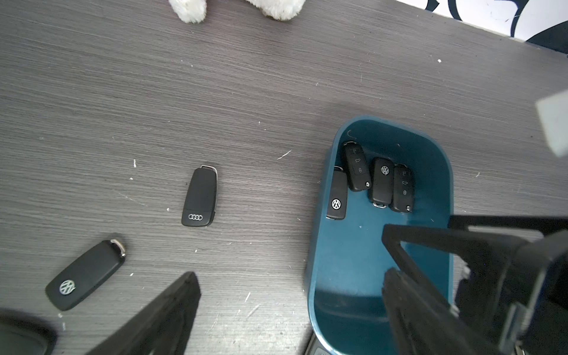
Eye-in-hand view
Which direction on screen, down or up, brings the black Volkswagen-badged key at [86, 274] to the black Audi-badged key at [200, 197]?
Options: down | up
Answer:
up
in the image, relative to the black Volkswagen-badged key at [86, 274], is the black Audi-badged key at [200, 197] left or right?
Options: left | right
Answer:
right
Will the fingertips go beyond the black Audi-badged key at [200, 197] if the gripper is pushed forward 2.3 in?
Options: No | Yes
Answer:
No
